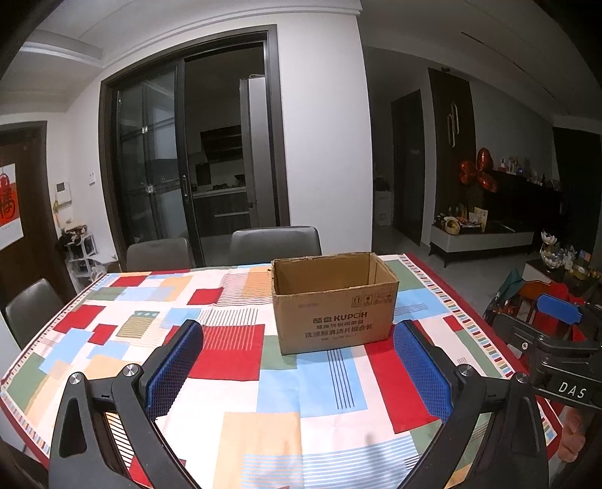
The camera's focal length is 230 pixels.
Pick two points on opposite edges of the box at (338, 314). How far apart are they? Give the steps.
Real span ≈ 20.5 cm
Edge pixels: (331, 254), (342, 348)
Span in the image = √((342 - 331)² + (348 - 254)²) = 95 px
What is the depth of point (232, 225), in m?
3.556
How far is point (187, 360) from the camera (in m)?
0.092
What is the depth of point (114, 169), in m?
1.397
